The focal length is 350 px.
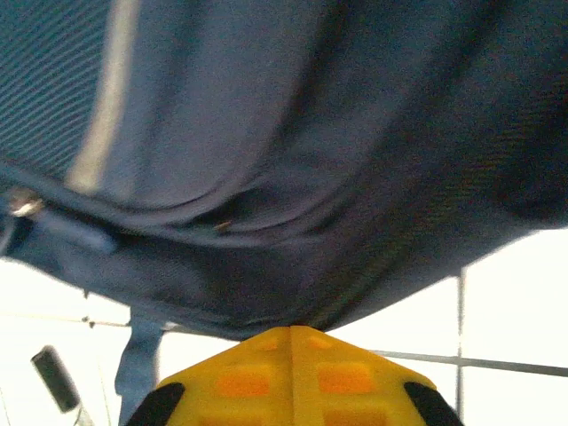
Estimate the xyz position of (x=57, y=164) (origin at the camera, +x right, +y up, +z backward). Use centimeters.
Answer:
(-6.9, 1.6, -10.6)

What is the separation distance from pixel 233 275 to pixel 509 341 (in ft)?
0.36

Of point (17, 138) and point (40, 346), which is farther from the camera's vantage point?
point (40, 346)

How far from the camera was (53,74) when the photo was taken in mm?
96

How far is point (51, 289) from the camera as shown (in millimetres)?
212

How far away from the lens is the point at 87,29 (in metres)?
0.09

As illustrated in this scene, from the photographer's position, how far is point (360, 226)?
0.373ft

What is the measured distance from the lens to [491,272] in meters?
0.13

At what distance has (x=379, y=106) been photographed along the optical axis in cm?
10.2

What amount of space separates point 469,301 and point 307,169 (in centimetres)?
8.5

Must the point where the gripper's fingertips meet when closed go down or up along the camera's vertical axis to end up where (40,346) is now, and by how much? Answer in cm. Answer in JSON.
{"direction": "down", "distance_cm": 5.1}

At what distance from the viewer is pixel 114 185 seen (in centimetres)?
10.8

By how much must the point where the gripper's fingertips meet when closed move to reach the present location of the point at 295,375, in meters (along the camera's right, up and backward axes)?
(0.000, 0.005, 0.028)

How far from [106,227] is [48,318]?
0.448 feet

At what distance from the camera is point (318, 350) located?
76 mm

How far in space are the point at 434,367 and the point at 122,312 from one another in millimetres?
163

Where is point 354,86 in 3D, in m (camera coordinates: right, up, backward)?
(0.020, 0.037, -0.101)

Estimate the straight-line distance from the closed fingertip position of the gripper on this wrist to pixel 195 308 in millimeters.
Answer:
48

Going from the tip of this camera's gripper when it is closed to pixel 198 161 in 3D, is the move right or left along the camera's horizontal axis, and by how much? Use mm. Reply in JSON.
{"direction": "left", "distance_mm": 27}

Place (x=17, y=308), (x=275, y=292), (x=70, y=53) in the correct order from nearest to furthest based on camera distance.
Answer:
1. (x=70, y=53)
2. (x=275, y=292)
3. (x=17, y=308)

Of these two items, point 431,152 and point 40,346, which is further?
point 40,346

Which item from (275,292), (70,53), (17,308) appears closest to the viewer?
(70,53)

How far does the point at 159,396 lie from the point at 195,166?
6.3 cm

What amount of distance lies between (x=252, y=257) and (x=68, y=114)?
0.07 metres

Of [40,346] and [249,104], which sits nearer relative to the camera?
[249,104]

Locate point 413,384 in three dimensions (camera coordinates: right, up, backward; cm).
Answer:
(2.3, -3.0, -6.1)

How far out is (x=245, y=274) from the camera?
0.13m
